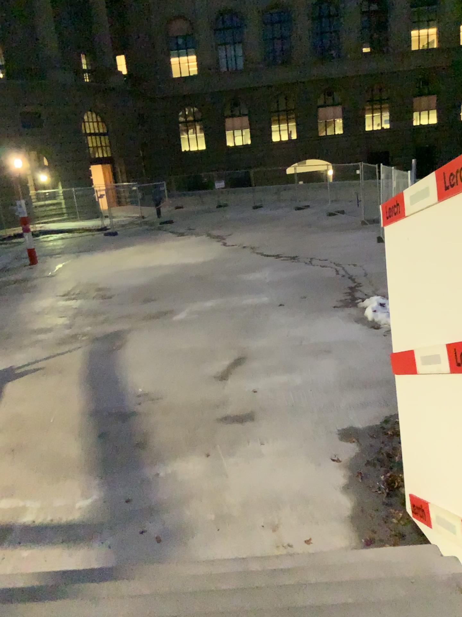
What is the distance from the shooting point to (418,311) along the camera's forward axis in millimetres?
2871

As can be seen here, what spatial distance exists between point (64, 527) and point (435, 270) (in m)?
3.09

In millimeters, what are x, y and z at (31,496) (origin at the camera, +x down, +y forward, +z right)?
(1563, 4121, -1596)

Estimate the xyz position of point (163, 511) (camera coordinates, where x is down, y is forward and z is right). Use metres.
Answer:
(1.59, 3.89, -0.50)

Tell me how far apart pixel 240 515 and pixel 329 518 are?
2.11ft

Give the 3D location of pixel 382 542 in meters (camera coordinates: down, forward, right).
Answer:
(1.48, 3.17, 0.94)

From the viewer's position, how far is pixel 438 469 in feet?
9.53

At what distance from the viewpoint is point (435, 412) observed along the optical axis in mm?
2885

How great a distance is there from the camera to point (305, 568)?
274 centimetres

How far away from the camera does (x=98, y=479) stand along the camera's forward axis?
432cm

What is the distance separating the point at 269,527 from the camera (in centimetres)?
354

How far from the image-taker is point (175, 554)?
3.20 metres

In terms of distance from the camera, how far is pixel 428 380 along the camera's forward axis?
2.89 meters

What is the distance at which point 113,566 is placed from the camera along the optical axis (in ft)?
9.94
